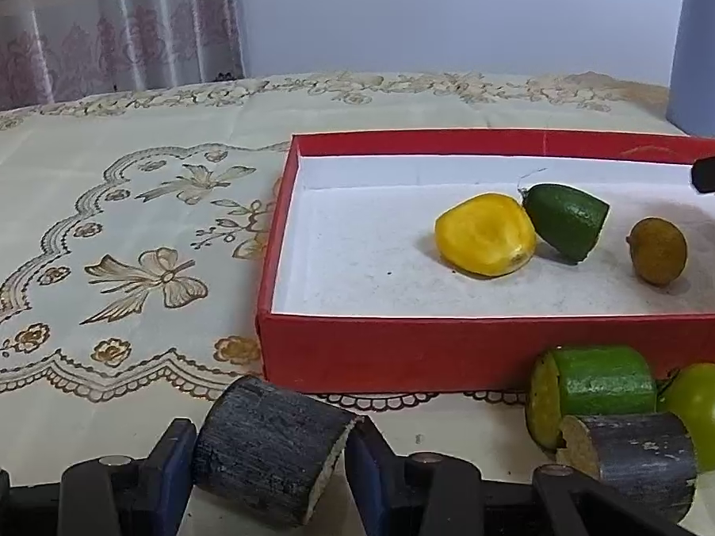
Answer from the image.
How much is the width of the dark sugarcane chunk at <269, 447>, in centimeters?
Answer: 3.3 centimeters
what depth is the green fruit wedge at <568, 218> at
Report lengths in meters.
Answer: 0.246 meters
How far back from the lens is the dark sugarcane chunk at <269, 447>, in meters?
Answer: 0.132 meters
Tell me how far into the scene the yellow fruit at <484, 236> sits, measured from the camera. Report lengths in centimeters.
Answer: 25.0 centimeters
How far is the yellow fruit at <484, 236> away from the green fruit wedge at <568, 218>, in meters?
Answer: 0.043 meters
